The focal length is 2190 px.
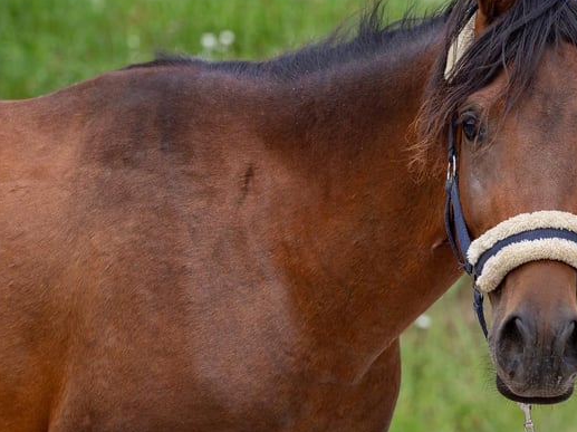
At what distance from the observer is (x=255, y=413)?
5485 millimetres

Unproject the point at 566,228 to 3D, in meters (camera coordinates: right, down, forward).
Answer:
(0.61, 0.03, 4.81)

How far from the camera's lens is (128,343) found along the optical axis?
551 cm

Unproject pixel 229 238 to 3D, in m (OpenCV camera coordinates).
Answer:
(-0.15, 0.06, 5.73)

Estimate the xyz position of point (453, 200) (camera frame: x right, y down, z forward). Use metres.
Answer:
(0.40, -0.04, 5.28)

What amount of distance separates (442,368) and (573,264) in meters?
9.17

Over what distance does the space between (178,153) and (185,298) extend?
1.79 feet

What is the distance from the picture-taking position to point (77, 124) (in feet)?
20.3

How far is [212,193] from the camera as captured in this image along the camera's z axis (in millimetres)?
5839

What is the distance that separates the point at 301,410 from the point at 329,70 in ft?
3.49

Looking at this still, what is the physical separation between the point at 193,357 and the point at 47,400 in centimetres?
50

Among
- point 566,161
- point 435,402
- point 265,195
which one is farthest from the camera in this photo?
point 435,402

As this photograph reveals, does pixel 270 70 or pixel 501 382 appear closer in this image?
pixel 501 382

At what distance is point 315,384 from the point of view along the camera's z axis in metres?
5.66

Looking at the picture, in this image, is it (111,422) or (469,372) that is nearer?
(111,422)

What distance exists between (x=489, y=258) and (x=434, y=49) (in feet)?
3.27

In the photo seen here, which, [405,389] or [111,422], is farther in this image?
[405,389]

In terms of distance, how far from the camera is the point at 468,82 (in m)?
5.21

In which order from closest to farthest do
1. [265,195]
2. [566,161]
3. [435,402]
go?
1. [566,161]
2. [265,195]
3. [435,402]

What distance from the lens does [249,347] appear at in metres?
5.54

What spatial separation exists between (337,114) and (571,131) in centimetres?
115

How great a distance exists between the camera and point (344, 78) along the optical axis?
6082 mm

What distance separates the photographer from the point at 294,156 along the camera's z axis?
5.98 m
